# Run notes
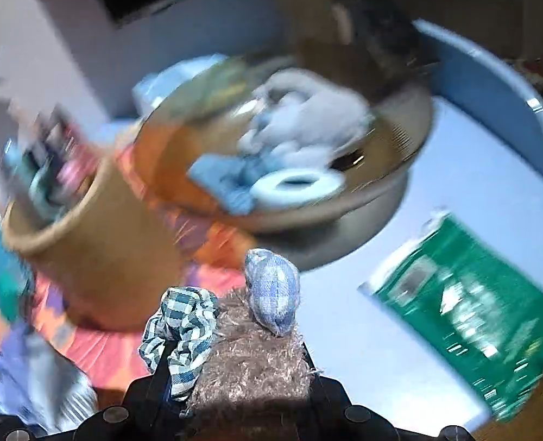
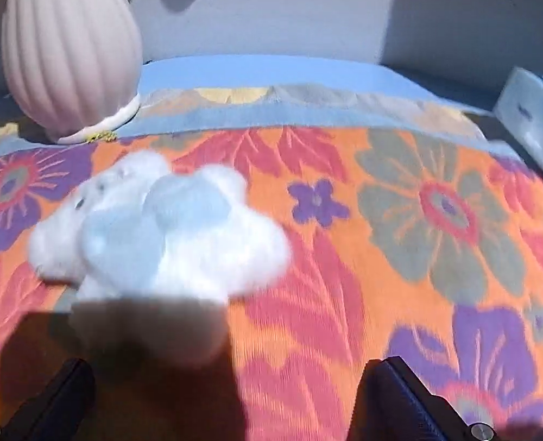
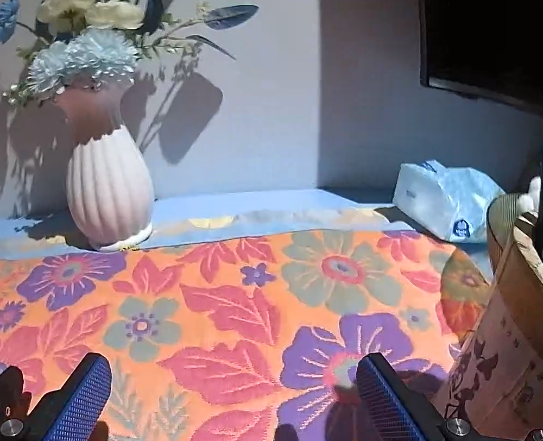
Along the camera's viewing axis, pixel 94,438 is 135 millimetres out.
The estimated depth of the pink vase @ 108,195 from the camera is 284 millimetres.
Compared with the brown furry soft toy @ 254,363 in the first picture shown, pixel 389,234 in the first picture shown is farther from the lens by 175 millimetres.
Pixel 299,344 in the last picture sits 205 millimetres from the camera.
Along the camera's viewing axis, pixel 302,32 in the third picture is 366 millimetres out.
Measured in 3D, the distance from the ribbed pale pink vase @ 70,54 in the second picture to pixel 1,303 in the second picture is 132 millimetres.
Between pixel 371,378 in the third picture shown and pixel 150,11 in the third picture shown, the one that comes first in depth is pixel 371,378 in the third picture shown.
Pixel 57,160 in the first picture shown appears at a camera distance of 173 millimetres.
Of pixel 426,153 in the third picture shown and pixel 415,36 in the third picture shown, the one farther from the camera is pixel 426,153 in the third picture shown.
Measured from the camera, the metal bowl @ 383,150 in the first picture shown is 311 millimetres away.
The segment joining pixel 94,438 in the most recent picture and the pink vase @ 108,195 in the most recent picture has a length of 214 millimetres.
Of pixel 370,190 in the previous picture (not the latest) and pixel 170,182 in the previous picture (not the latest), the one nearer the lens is pixel 170,182 in the previous picture (not the latest).
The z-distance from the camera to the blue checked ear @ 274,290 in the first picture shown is 87 millimetres.
